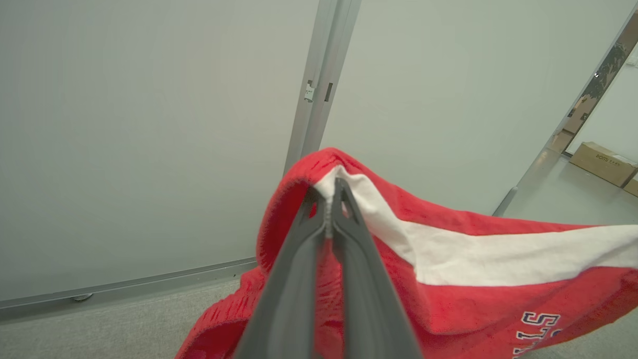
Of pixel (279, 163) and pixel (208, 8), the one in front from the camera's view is pixel (208, 8).
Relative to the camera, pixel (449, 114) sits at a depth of 591 millimeters.
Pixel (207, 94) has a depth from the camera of 314 millimeters.
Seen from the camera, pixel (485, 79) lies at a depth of 584 millimeters.
